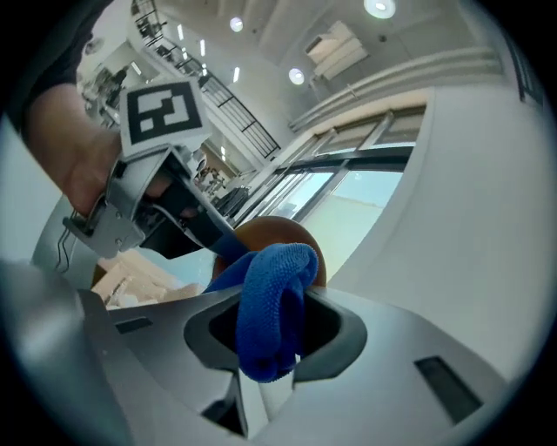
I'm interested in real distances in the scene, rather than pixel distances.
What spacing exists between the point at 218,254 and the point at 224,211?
2933 mm

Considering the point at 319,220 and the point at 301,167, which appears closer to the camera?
the point at 319,220

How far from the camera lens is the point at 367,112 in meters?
2.18

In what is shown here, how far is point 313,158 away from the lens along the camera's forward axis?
7.450 feet

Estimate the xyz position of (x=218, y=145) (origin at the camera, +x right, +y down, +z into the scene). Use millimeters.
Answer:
(-2479, -3063, 4819)

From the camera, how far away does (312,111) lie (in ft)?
11.59

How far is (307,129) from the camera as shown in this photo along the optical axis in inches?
158.85

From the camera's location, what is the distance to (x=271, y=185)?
309.9 cm

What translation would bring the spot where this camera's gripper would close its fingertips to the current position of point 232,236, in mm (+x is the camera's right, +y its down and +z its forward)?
(-37, -36, 19)

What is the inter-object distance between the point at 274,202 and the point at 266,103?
14.613 feet

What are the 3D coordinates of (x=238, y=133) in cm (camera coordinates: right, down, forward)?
(-133.2, -296.0, 400.0)

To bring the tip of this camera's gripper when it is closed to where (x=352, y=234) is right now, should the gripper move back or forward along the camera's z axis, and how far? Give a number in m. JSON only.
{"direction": "forward", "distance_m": 0.861}

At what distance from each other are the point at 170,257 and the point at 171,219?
0.194 feet

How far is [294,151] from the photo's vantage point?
3.97m

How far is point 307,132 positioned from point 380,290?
15.938ft

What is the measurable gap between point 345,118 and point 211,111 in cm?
419.4

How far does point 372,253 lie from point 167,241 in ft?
2.04

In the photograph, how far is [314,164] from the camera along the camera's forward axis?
7.116 feet

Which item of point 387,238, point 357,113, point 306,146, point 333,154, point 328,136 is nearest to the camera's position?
point 387,238

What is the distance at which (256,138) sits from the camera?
4.40 meters

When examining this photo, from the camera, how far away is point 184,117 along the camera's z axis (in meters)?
0.07

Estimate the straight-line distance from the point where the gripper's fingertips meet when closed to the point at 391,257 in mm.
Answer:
537

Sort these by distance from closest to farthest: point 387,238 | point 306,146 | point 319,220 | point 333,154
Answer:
point 387,238
point 319,220
point 333,154
point 306,146

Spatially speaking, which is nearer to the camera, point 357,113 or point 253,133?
point 357,113

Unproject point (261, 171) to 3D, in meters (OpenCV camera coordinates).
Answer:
(-0.480, -1.452, 3.826)

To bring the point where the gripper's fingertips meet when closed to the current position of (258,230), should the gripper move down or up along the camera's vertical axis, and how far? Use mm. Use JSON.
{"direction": "up", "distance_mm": 41}

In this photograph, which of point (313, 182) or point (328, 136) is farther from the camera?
point (328, 136)
